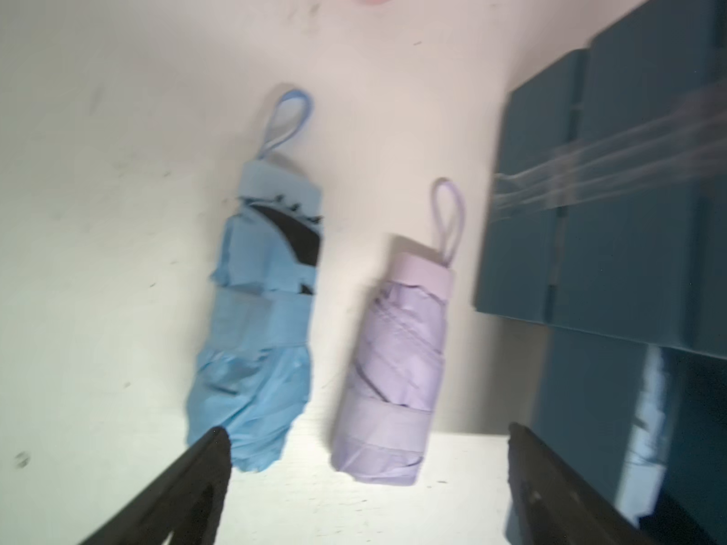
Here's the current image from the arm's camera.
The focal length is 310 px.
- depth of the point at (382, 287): 10 in.
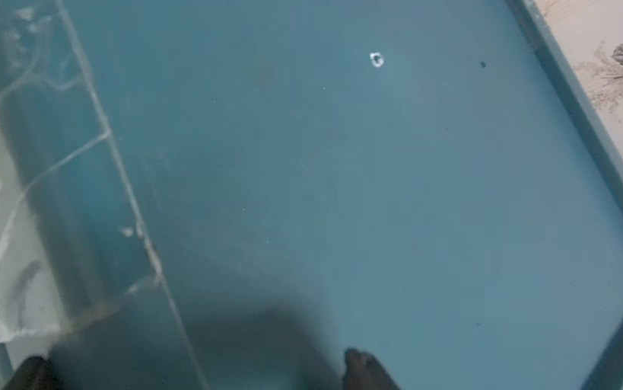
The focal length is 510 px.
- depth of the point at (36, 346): 3 in.
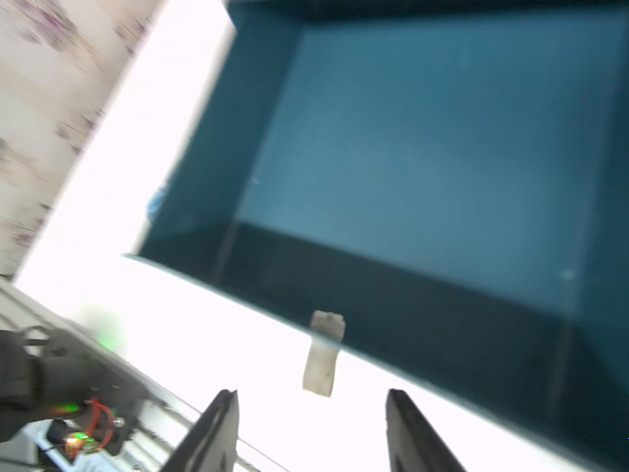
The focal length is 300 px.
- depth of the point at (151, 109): 20 in.
